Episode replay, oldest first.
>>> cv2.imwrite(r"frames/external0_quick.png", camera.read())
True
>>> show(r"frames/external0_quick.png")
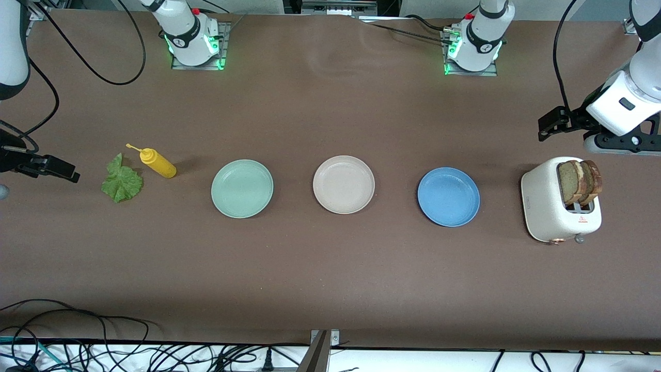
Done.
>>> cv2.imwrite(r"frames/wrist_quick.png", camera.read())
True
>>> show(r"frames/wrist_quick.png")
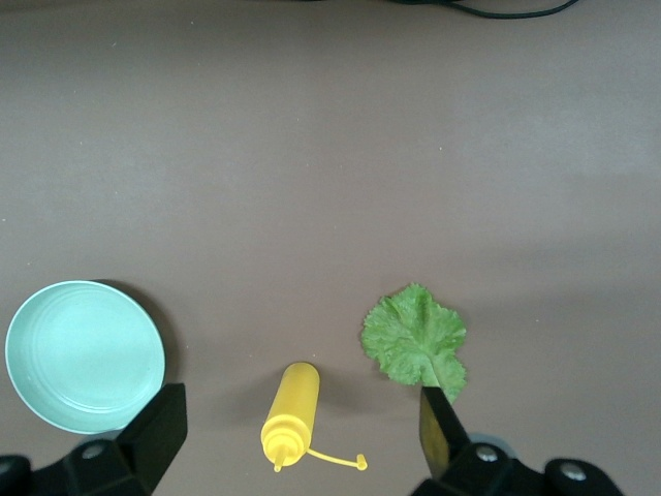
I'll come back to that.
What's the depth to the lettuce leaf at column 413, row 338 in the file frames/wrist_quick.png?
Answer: 0.490 metres
